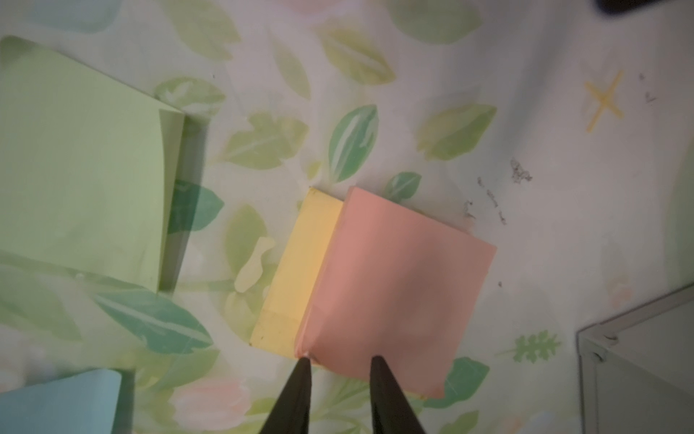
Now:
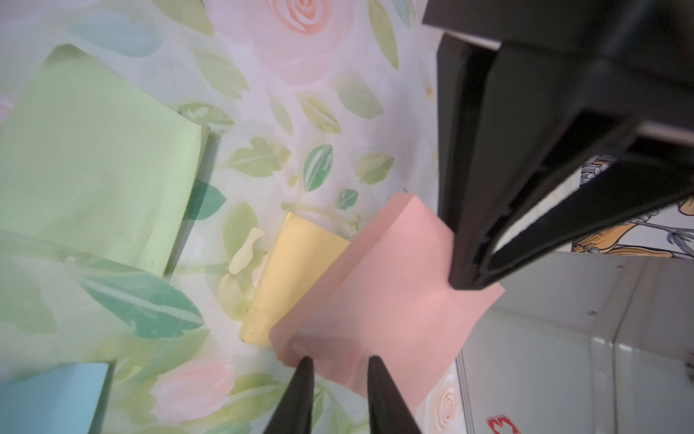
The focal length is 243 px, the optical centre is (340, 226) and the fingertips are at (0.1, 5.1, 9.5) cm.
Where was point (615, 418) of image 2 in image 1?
out of view
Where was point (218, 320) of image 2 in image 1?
[228, 340]
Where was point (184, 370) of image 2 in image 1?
[198, 385]
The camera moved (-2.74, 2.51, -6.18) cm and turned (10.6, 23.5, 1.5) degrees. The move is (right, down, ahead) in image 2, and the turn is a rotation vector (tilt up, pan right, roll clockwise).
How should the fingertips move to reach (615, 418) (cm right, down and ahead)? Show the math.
In image 1: out of view, so can't triangulate
Depth by eye ≈ 16.6 cm
Right of the camera ≈ 18.9 cm
Down from the camera ≈ 12.2 cm
From the fingertips = (right, down, depth) - fingertips = (18.9, 12.2, 16.6) - (0.1, 5.1, 9.5) = (18.8, 7.1, 7.1) cm
Between the fingers? no
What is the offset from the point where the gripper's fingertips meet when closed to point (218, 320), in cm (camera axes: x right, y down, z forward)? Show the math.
In image 1: (228, 340)
Lens distortion: small
With the camera's turn undone = (228, 340) rotated by (-10.6, -23.5, -1.5) degrees = (39, 471)
Shift in x = 39 - 218 = -179 px
Pixels from centre = 39 - 340 = -301 px
Depth = (focal length · move right - pixels from centre · move ahead) / shift = (243 · (-2.74) - (-301) · (-6.18)) / (-179) = (-665.82 - 1860.18) / (-179) = -2526 / (-179) = 14.1 cm
Right of the camera ≈ -7.1 cm
Down from the camera ≈ 5.1 cm
From the fingertips = (right, down, depth) - fingertips = (-7.1, 5.1, 14.1) - (0.1, 5.1, 9.5) = (-7.2, 0.0, 4.6) cm
Between the fingers? no
